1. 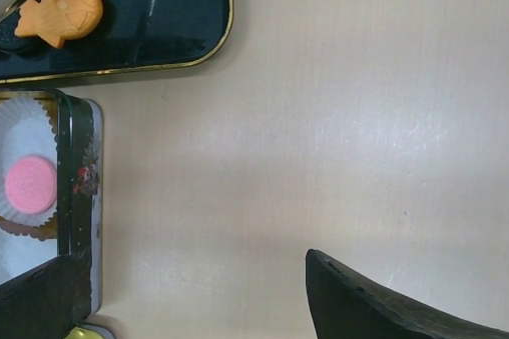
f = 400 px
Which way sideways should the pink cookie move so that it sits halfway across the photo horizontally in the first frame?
Right.
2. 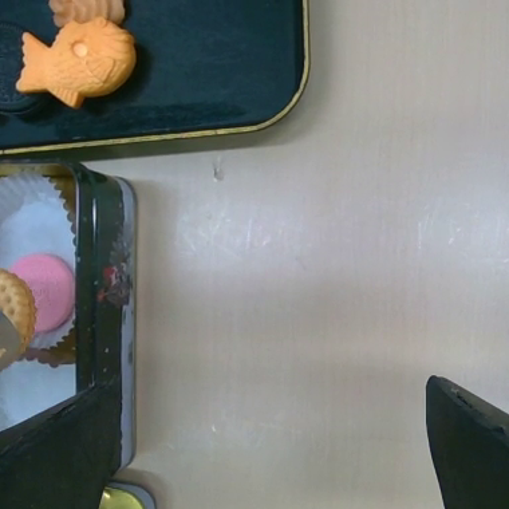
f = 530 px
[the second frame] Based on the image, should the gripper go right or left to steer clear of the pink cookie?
Right.
